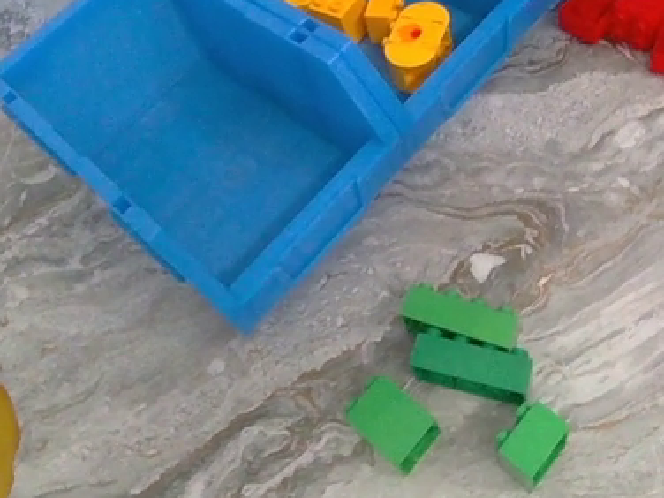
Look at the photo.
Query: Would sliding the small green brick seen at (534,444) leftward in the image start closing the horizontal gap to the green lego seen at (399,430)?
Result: yes
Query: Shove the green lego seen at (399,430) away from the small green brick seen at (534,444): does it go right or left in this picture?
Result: left
